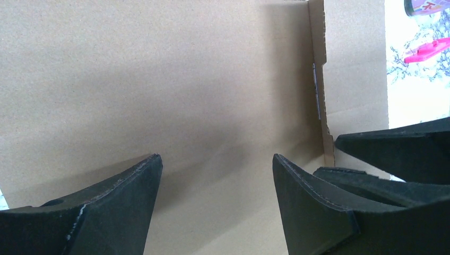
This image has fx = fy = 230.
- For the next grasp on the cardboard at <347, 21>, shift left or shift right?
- Right
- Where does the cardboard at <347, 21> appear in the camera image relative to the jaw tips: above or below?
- Above
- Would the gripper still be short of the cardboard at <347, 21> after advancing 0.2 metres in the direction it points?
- No
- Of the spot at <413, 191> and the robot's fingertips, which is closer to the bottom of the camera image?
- The spot at <413, 191>
